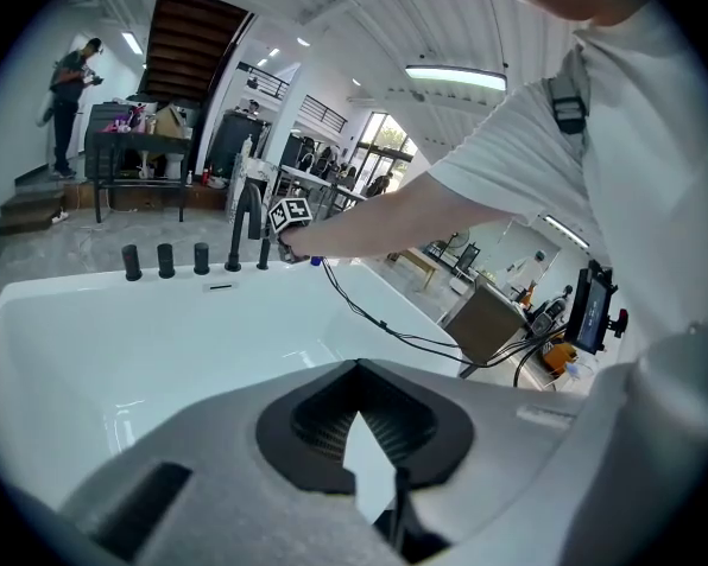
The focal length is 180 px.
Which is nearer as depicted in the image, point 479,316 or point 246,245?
point 479,316

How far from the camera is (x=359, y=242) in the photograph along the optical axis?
0.327 metres

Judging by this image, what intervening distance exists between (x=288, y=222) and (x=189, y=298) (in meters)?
0.351

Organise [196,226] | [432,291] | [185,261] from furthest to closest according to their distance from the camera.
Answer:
1. [432,291]
2. [196,226]
3. [185,261]

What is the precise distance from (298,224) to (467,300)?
58.84 inches

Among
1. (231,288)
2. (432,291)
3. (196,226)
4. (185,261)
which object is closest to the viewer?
(231,288)

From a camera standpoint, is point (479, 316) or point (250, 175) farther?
point (250, 175)

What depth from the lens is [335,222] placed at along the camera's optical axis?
13.51 inches

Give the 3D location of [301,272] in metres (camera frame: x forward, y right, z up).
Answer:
(0.710, -0.215, 0.043)

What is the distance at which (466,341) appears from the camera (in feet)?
4.542

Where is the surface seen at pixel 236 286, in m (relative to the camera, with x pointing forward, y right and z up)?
(0.513, -0.373, -0.014)

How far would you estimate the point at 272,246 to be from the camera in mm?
1946

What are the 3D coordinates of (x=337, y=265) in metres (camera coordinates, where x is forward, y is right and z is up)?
(0.887, -0.080, 0.089)

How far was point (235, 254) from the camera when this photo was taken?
497mm

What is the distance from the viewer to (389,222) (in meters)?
0.285

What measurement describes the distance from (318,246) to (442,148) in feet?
17.161

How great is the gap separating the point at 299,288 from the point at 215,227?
183.3 cm

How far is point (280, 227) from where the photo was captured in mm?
409

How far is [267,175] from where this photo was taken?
1.828m

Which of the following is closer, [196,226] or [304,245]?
[304,245]

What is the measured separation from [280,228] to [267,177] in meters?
2.032

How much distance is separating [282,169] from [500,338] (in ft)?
11.293

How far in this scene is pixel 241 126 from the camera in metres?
1.673
